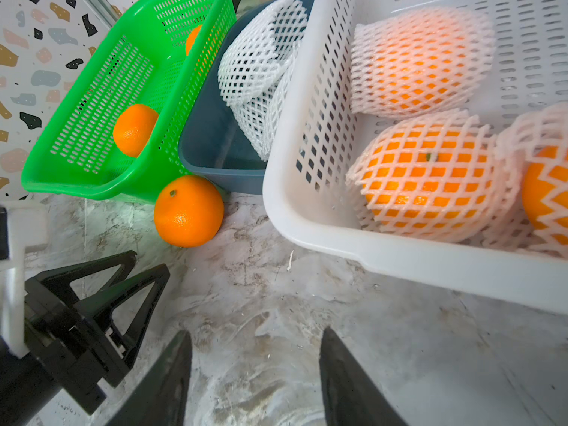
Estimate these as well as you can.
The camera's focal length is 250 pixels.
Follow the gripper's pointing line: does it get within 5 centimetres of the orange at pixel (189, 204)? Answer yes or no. No
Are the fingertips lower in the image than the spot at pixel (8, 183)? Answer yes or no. Yes
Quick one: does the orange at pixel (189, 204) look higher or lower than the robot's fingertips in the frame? Higher
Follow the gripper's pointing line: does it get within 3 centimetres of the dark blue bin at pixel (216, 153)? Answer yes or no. No
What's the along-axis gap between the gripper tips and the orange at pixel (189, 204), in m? 0.159 metres
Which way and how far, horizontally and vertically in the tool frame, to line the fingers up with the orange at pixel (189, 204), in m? 0.067 metres to the left / 0.029 metres down
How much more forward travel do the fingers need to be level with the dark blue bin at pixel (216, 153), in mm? 250 millimetres
